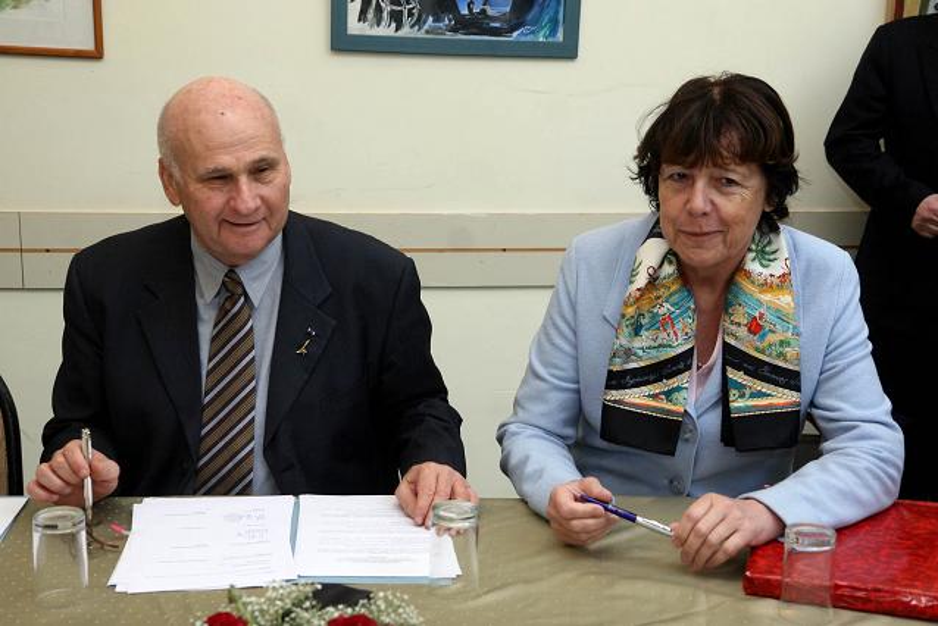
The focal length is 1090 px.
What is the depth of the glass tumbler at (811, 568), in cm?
162.1
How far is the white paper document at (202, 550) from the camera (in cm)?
177.2
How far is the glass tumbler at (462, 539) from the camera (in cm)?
170.4
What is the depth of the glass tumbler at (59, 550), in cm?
163.5
